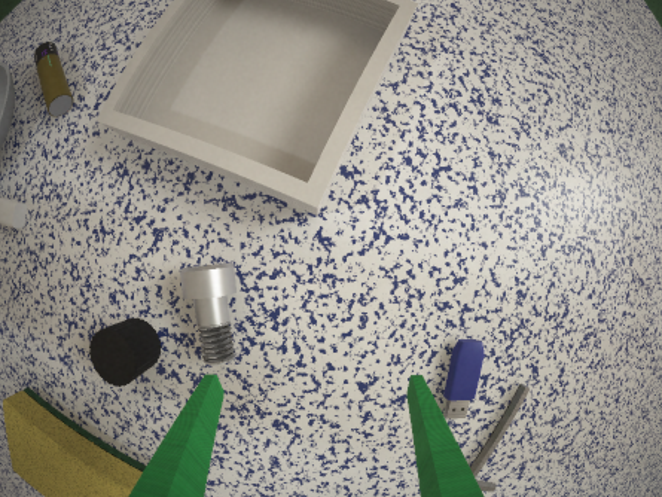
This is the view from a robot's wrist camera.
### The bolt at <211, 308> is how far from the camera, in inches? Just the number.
5.0

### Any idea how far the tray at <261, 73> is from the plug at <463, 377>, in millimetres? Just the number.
186

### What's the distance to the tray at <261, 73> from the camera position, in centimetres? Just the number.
14.6

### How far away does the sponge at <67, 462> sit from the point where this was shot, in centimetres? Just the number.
11.4

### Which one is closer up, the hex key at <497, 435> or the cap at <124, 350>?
cap

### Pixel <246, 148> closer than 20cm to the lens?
Yes.

